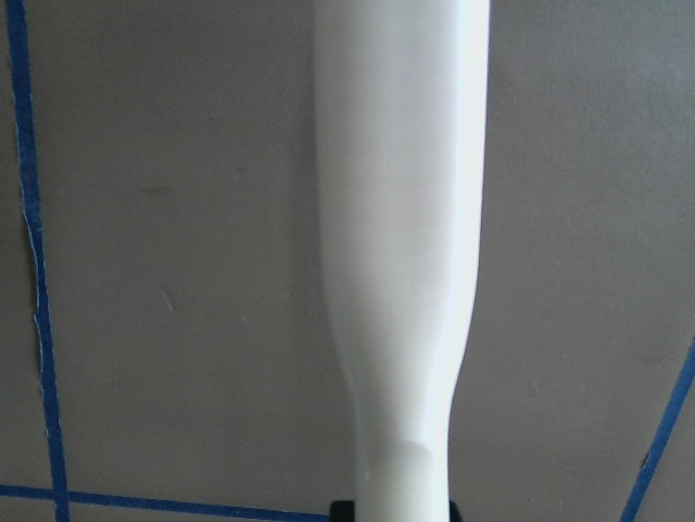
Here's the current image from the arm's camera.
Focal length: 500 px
### How far does the camera sit from the point at (512, 218)? A rough figure will do. Don't use digits.
two hundred ninety-three millimetres

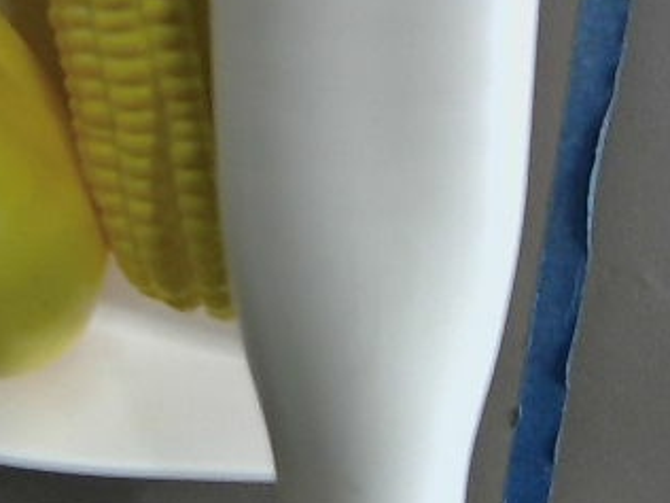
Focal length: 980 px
### How far does the camera sit from the point at (132, 170)? A rough figure will do. Don't use digits.
one hundred thirty-six millimetres

